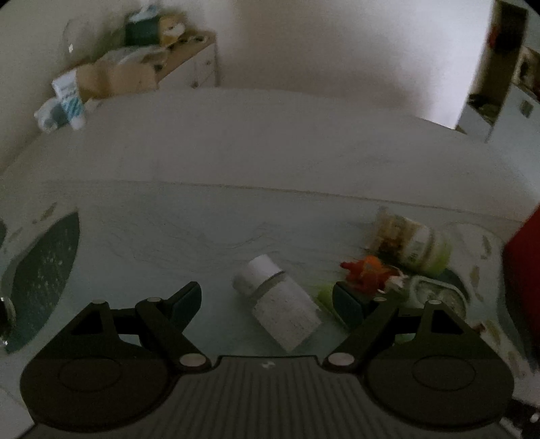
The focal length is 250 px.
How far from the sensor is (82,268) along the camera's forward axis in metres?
0.196

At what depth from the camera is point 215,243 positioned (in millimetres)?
226

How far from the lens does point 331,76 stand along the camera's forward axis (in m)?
0.957

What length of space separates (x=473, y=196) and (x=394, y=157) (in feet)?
0.495

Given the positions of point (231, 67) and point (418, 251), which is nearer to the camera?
point (418, 251)

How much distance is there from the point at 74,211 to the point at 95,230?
55 mm

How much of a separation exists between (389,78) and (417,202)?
97.7cm

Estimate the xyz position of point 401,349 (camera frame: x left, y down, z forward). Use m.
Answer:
(-0.037, 0.035, 0.057)

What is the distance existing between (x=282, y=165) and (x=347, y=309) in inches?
8.54

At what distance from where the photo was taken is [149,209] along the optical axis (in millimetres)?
248

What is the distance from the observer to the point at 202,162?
0.987ft

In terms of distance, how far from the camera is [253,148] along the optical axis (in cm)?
32.3

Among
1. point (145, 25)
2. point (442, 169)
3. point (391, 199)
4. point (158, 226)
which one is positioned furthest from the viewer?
point (145, 25)

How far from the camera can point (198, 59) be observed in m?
0.689

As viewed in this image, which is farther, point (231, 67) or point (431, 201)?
point (231, 67)

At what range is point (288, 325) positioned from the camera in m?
0.151

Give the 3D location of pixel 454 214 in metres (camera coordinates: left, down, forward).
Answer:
(-0.251, -0.015, 0.272)

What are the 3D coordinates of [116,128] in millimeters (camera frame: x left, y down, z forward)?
(268, -171, 362)

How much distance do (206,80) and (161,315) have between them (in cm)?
95.8

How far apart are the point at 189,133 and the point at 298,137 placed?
161mm

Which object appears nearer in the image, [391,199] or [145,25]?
[391,199]

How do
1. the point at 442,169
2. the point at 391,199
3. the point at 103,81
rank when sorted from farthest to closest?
the point at 103,81 > the point at 442,169 > the point at 391,199

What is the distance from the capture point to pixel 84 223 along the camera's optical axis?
23.0 cm
